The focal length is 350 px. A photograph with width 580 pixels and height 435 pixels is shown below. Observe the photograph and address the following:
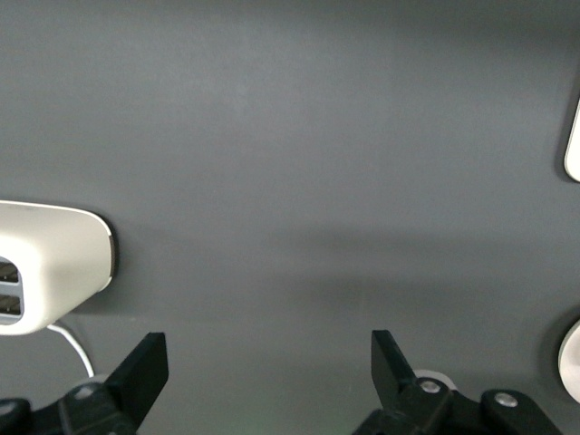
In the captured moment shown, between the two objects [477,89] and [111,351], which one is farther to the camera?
[111,351]

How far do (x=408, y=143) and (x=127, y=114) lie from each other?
417mm

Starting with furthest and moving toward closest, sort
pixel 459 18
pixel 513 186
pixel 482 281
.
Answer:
pixel 482 281
pixel 513 186
pixel 459 18

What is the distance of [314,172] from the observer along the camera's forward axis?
529 mm

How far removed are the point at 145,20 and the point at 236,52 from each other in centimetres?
13.4

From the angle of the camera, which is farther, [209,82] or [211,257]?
[211,257]

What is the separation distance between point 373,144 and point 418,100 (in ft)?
0.286

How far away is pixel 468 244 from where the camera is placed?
1.791ft

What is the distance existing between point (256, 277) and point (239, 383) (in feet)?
0.663

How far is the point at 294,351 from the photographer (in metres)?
0.596

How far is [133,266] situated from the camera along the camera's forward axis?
571mm

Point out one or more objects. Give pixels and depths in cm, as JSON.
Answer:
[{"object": "power strip", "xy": [51, 263], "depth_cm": 41.7}]

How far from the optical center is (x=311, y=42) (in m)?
0.488

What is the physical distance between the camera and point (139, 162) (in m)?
0.533

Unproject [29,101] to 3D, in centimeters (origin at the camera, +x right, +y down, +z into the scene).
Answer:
(-39.2, -17.8, 51.8)

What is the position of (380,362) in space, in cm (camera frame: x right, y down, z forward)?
(3.4, 5.5, 13.6)

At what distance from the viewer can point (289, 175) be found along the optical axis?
531mm

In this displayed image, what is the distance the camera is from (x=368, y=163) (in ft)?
1.717
